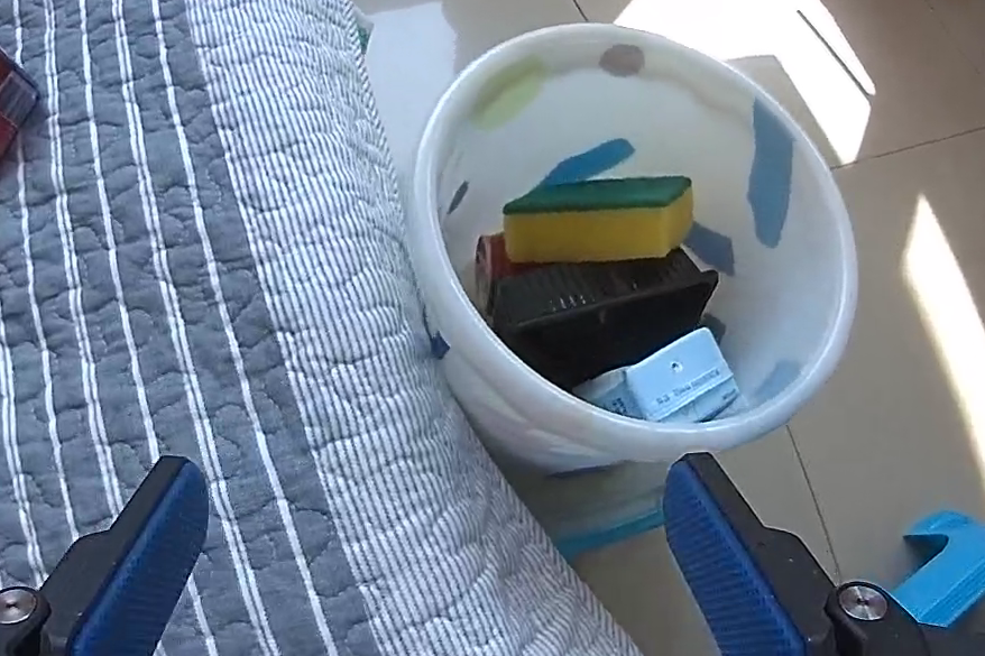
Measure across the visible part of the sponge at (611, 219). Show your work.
True size ≈ 9.7 cm
Edges: (502, 224), (693, 216)
Size in the image = sqrt((693 - 502)^2 + (224 - 216)^2) = 191 px
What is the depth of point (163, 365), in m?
0.261
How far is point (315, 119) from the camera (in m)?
0.309
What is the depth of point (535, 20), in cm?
70.1
